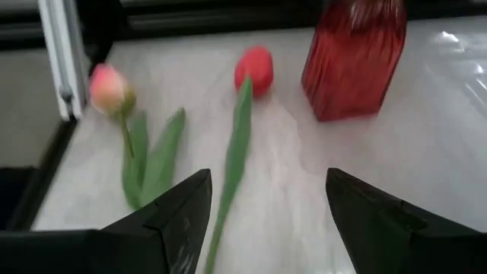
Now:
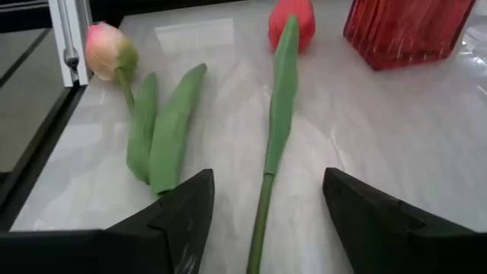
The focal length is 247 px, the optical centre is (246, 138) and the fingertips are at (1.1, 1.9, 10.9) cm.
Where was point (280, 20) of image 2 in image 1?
[241, 75]
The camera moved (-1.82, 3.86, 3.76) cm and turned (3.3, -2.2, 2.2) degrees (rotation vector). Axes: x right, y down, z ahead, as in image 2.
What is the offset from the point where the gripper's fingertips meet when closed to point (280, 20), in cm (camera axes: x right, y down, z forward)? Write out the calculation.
In image 1: (241, 75)
Lens distortion: small
Without the rotation = (241, 75) rotated by (-3.3, 2.2, -2.2) degrees = (248, 90)
Shift in y = 90 − 20 = 70 px
Pixels from centre = 90 − 138 = -48 px
Depth = (focal length × move down − pixels from centre × move ahead) ÷ shift = (247 × 3.86 − (-48) × 3.76) ÷ 70 = (953.42 − (-180.48)) ÷ 70 = 1133.9 ÷ 70 = 16.2 cm
Right of the camera = (x − centre x) × depth ÷ focal length = (280 − 246) × 16.2 ÷ 247 = 2.2 cm
Down from the camera = (y − centre y) × depth ÷ focal length = (20 − 138) × 16.2 ÷ 247 = -7.7 cm
Offset = (right, down, depth) − fingertips = (2.2, -7.7, 16.2) − (1.1, 1.9, 10.9) = (1.1, -9.6, 5.3) cm
Is that point where the fingertips would close? no
